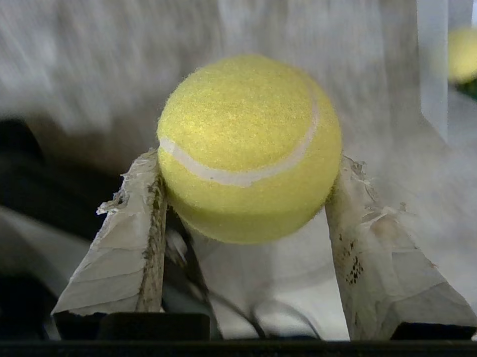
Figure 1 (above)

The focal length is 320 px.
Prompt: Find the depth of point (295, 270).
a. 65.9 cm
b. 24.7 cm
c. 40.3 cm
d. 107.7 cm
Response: a. 65.9 cm

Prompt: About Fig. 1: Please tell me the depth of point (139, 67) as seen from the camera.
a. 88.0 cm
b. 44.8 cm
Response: b. 44.8 cm

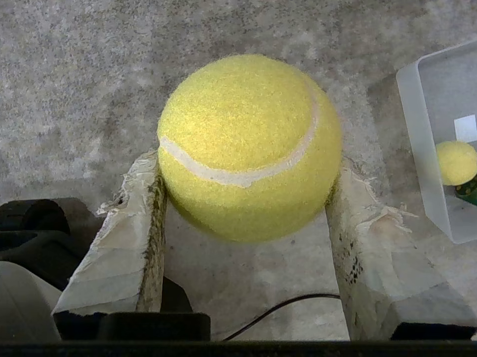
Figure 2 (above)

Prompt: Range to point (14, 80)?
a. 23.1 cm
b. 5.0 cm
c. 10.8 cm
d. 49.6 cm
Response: d. 49.6 cm

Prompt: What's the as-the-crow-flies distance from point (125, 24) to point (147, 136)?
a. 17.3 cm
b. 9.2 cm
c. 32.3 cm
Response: a. 17.3 cm

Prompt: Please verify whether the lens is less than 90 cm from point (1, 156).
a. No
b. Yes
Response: b. Yes

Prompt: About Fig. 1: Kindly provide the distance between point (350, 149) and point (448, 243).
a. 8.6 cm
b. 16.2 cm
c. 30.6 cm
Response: c. 30.6 cm

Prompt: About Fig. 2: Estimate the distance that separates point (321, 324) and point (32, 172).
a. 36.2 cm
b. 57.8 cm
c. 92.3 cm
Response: b. 57.8 cm

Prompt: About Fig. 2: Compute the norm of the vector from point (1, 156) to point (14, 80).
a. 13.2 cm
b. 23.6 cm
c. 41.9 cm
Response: a. 13.2 cm

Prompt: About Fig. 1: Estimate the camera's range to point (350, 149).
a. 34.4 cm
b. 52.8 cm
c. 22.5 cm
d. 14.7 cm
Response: b. 52.8 cm

